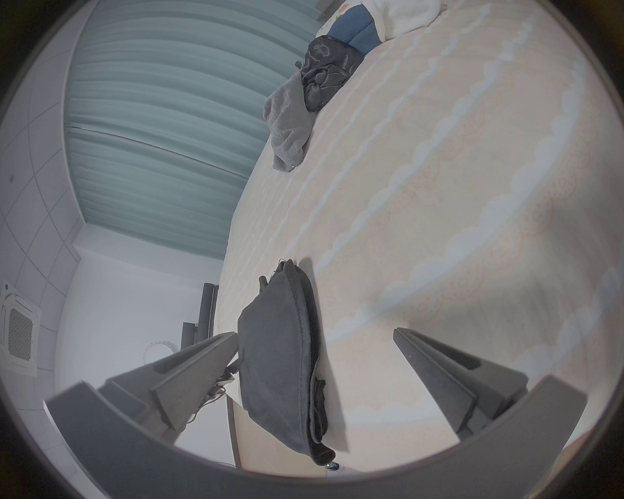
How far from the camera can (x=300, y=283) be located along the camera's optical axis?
0.20 metres

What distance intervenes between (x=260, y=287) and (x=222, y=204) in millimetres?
1906

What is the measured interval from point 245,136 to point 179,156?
2.327ft

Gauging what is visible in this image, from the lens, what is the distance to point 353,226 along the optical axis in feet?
0.54

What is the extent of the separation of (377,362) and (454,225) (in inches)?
4.21

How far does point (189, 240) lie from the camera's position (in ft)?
7.08

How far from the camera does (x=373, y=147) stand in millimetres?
161

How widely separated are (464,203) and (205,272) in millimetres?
2915

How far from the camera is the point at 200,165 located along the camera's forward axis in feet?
4.55

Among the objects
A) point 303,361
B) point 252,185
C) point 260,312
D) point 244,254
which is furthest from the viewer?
point 252,185

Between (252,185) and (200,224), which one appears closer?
(252,185)

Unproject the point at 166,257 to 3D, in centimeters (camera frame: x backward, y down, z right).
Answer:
(-207.6, 10.9, -222.1)

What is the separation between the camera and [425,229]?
0.334ft

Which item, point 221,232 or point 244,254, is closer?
point 244,254

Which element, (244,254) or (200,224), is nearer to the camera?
(244,254)

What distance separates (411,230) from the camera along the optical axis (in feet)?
0.36

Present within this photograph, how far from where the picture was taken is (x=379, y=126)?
15.8 centimetres

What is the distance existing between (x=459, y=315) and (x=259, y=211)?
56.6 cm

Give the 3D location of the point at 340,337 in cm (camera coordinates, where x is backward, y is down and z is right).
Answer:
(-14.2, 7.9, 2.6)

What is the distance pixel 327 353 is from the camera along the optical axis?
0.15 m

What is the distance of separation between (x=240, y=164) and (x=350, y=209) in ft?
5.59

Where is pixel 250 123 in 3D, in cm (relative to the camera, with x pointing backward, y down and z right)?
(-119.7, -108.7, -52.9)

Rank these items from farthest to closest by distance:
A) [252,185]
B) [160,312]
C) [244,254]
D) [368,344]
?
[160,312] → [252,185] → [244,254] → [368,344]
